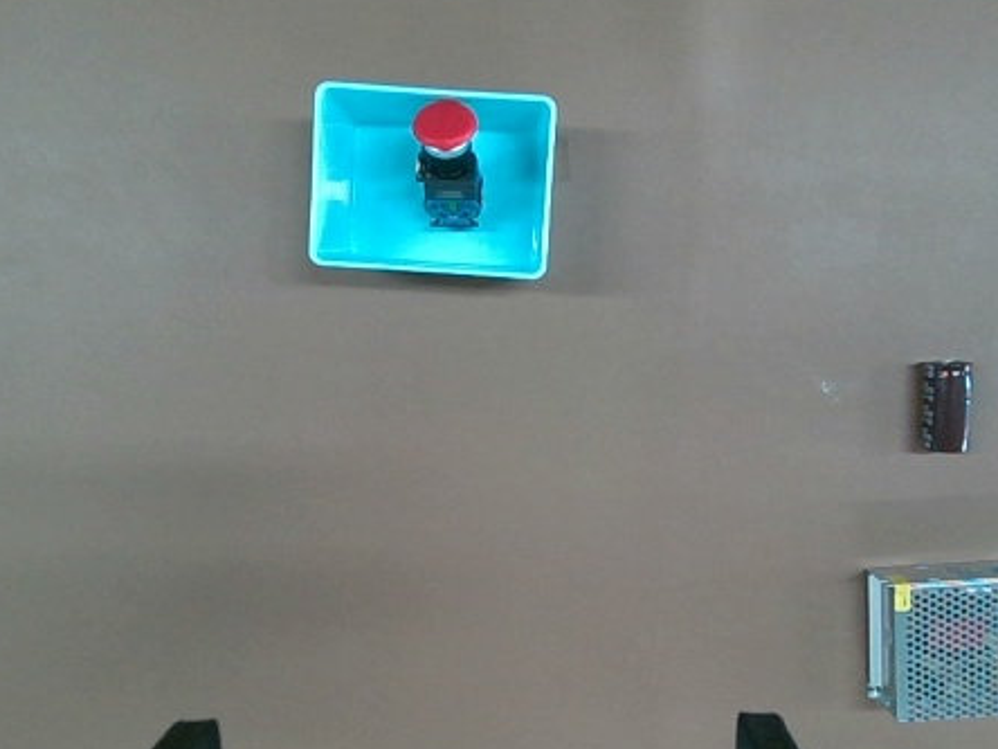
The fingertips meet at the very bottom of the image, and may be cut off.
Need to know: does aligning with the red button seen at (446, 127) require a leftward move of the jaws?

Yep.

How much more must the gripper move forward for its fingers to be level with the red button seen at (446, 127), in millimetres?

Looks like 360 mm.

